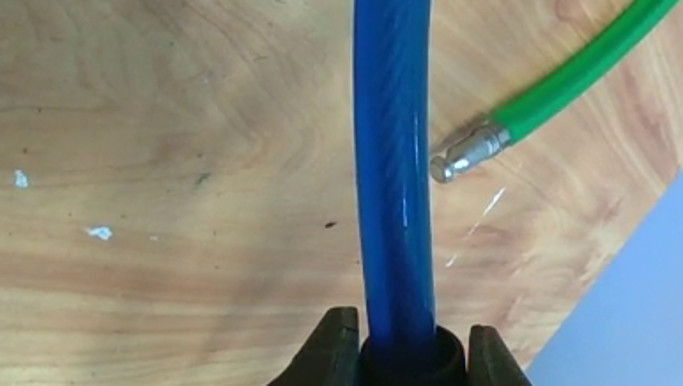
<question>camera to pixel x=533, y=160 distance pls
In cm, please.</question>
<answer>Estimated at 33cm.</answer>
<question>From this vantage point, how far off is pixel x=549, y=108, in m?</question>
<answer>0.28m, roughly.</answer>
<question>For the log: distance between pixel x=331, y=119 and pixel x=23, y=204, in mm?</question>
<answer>Estimated: 81mm.</answer>
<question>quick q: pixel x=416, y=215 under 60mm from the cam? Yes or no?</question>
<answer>No.</answer>
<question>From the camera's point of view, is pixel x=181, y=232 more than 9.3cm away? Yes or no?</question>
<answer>Yes.</answer>
